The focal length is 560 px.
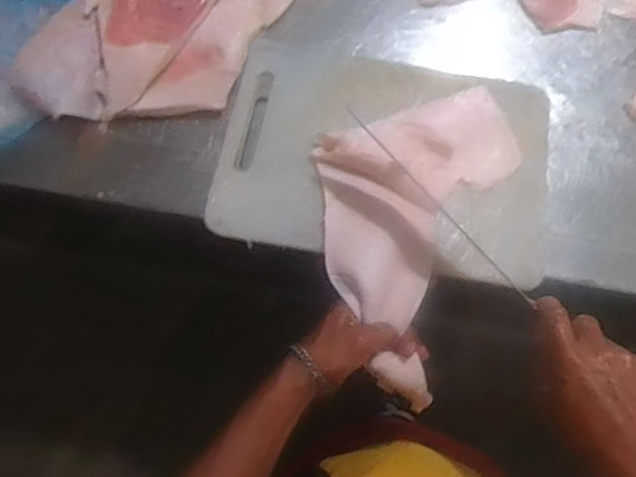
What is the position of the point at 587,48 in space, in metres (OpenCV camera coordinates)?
(0.321, -0.227, 0.650)

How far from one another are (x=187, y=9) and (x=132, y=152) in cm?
16.7

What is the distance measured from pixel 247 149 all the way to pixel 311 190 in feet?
0.281

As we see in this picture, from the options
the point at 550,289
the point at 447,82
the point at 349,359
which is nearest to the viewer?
the point at 349,359

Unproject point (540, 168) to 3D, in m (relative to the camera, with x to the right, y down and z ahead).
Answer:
(0.235, -0.074, 0.583)

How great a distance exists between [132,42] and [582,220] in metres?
0.520

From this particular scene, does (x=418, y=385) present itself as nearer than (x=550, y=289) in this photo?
Yes

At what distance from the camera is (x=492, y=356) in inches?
49.49

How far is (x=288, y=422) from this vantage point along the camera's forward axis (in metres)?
0.501

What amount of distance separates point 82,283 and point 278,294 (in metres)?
0.394

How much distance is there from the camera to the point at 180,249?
1.146 meters

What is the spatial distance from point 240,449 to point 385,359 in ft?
0.503

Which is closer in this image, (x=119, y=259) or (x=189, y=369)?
(x=119, y=259)

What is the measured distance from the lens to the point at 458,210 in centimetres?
56.8

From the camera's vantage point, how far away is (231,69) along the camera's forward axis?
61.5 cm

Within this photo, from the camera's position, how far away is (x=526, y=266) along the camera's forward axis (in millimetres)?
559

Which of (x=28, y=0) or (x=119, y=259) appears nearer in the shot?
(x=28, y=0)

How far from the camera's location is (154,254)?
1125 millimetres

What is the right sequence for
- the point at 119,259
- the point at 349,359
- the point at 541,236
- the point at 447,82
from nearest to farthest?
the point at 349,359, the point at 541,236, the point at 447,82, the point at 119,259

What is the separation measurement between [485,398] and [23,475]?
0.967 m

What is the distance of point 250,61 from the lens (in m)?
0.616

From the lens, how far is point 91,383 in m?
1.175

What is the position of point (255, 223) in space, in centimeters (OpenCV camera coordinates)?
(-6.3, -1.5, 57.1)
